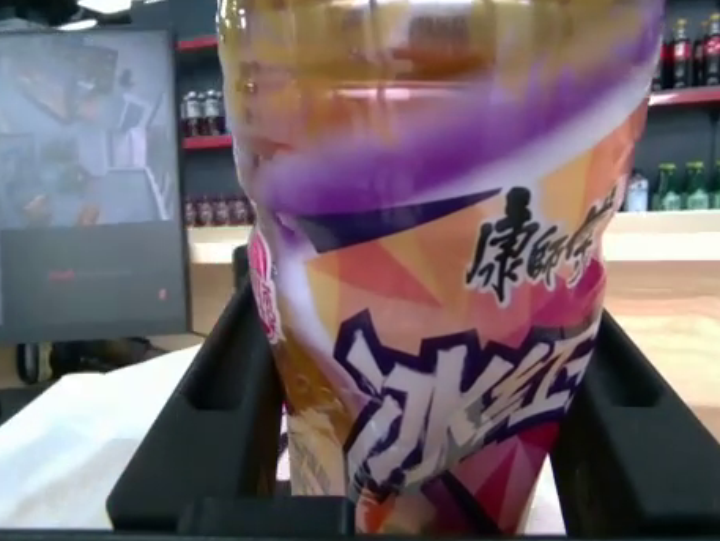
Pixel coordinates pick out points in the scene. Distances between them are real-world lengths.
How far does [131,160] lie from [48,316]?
160 mm

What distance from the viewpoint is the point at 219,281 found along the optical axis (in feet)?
1.75

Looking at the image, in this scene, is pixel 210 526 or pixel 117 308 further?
pixel 117 308

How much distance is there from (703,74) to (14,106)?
1.73 metres

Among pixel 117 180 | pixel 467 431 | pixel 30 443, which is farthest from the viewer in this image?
pixel 117 180

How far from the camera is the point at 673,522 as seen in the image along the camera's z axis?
0.06 meters

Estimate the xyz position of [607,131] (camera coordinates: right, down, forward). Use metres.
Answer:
(0.030, -0.017, 0.061)

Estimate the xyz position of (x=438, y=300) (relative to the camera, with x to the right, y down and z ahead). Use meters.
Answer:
(0.010, 0.004, 0.065)

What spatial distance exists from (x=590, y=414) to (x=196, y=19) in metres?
2.01

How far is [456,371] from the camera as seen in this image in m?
0.07

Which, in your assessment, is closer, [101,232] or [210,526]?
[210,526]

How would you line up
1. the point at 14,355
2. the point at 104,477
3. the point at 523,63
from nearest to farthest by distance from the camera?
the point at 523,63 < the point at 104,477 < the point at 14,355

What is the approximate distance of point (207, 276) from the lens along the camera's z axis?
52.2 centimetres

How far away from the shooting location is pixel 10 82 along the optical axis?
18.22 inches

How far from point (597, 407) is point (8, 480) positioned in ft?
0.83

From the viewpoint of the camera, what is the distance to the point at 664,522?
0.205 feet

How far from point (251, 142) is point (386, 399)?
4.0cm

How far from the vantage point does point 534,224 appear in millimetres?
63

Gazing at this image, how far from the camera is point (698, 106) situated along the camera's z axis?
1.60m

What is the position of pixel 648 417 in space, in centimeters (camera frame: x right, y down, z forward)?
(4.3, 2.2, 7.7)

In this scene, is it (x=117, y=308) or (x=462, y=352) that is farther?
(x=117, y=308)

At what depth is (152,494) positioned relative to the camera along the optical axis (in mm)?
66

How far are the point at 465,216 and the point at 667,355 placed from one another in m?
0.49
